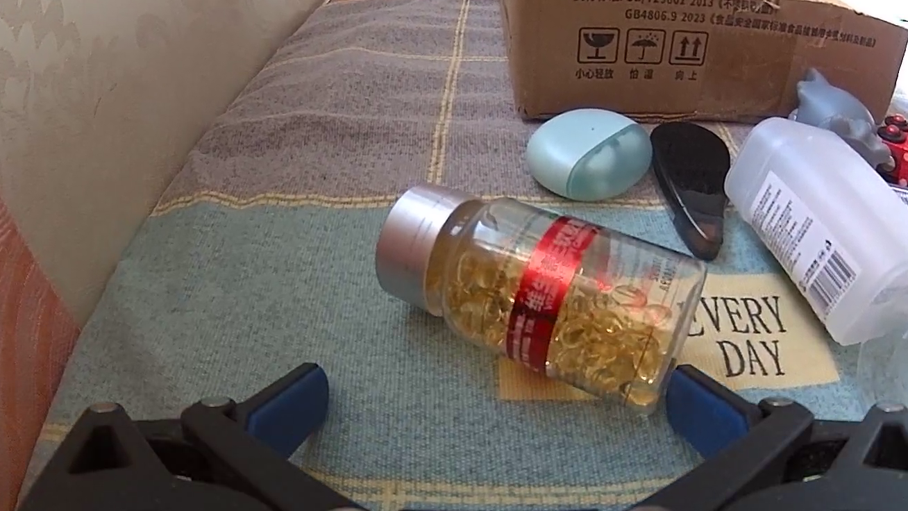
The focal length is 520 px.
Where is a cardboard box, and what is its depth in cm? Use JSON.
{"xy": [644, 23], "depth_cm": 22.9}
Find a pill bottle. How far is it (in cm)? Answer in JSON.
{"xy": [591, 305], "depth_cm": 13.0}
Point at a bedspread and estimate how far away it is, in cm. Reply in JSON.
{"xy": [247, 277], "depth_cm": 18.7}
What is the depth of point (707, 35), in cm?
23.3
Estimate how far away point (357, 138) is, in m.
0.254
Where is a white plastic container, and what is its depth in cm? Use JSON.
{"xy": [860, 258], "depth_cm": 13.5}
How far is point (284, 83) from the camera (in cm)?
28.9
